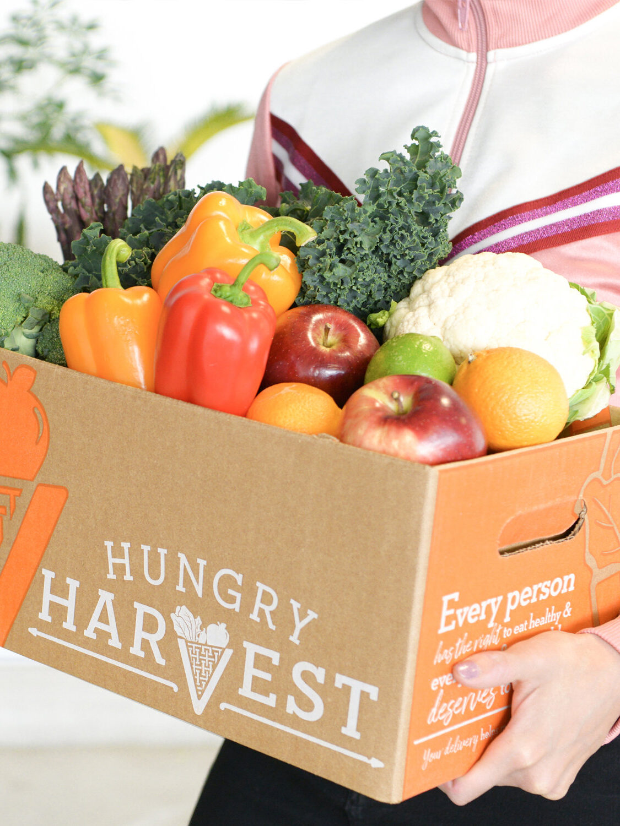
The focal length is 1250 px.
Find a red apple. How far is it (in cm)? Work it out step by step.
Pixel: (413, 421)
Edge pixels: (345, 408), (484, 434)
Span in the image = √((484 − 345)² + (434 − 408)²) = 141 px
Physical span ≈ 8.0 cm
Distance from the camera = focal length × physical span / span in the image = 1250 × 8.0 / 141 = 70.9 cm
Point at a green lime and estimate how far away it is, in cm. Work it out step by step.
Pixel: (413, 358)
Edge pixels: (370, 359), (453, 358)
Span in the image = √((453 − 370)² + (359 − 358)²) = 83 px
Physical span ≈ 5.2 cm
Distance from the camera = focal length × physical span / span in the image = 1250 × 5.2 / 83 = 78.3 cm
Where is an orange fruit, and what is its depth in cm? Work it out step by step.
Pixel: (513, 396)
Edge pixels: (464, 360), (560, 431)
Span in the image = √((560 − 464)² + (431 − 360)²) = 119 px
Physical span ≈ 7.1 cm
Distance from the camera = focal length × physical span / span in the image = 1250 × 7.1 / 119 = 74.6 cm
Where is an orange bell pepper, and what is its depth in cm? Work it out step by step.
Pixel: (231, 248)
Edge pixels: (167, 243), (309, 239)
Span in the image = √((309 − 167)² + (243 − 239)²) = 142 px
Physical span ≈ 10.0 cm
Distance from the camera = focal length × physical span / span in the image = 1250 × 10.0 / 142 = 88.0 cm
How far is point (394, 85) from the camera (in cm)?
99.3
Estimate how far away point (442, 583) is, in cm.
67.9
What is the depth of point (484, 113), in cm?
94.5
